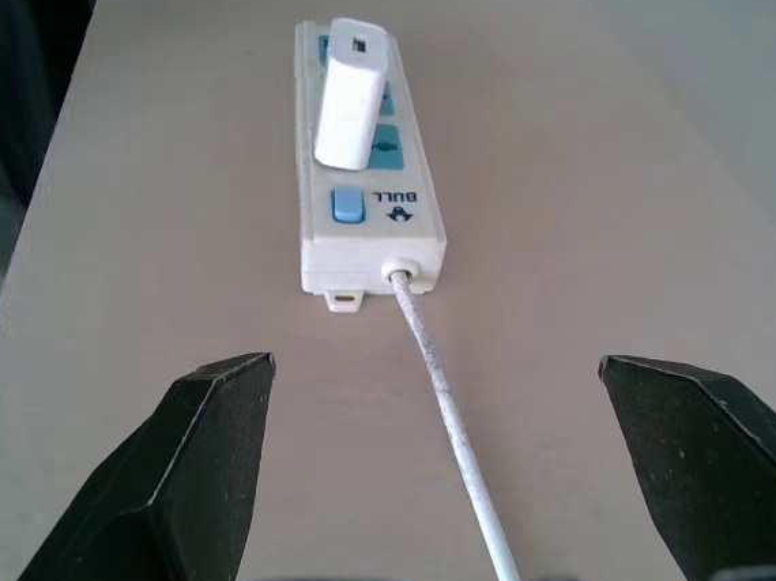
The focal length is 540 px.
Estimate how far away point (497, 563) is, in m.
0.16
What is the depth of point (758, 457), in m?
0.06
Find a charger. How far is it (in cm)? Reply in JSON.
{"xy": [349, 112], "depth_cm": 21.3}
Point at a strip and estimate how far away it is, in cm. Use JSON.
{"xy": [365, 223], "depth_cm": 21.5}
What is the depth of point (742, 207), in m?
0.35
